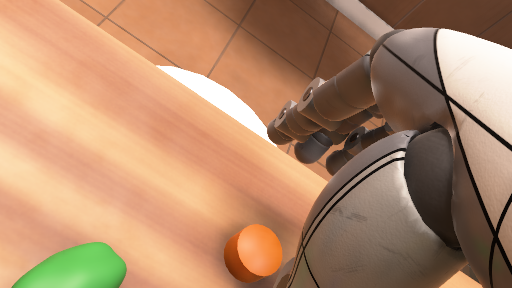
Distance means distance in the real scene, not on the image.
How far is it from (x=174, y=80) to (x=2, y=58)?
0.095m

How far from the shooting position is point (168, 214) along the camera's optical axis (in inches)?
9.10

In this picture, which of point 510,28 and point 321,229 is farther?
point 510,28

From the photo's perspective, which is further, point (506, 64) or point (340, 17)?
point (340, 17)

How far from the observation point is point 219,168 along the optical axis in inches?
10.32

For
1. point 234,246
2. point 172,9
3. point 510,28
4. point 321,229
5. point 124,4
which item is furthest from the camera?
point 510,28

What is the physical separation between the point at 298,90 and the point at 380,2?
690 mm

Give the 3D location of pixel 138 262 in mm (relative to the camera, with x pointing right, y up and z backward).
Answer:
(-57, -58, -211)

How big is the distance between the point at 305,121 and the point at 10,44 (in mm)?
164

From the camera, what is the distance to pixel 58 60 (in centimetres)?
24.1

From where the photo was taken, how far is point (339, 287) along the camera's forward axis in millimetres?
94

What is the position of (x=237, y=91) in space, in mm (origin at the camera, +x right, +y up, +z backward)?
(-62, 175, -1441)

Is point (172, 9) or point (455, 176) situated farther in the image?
point (172, 9)

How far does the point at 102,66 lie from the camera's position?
0.254m

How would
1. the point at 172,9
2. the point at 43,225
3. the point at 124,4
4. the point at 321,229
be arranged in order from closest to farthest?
the point at 321,229, the point at 43,225, the point at 124,4, the point at 172,9

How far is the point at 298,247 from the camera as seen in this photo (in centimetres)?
10.6

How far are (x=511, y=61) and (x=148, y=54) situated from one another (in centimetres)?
131.8

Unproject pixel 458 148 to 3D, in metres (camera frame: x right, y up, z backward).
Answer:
(0.036, -0.001, -0.077)

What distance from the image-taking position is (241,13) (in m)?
1.645

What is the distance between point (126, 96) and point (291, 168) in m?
0.116

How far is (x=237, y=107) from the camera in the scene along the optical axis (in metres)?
0.572

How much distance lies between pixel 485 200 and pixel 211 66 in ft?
4.607

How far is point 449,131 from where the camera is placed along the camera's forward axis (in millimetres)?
82
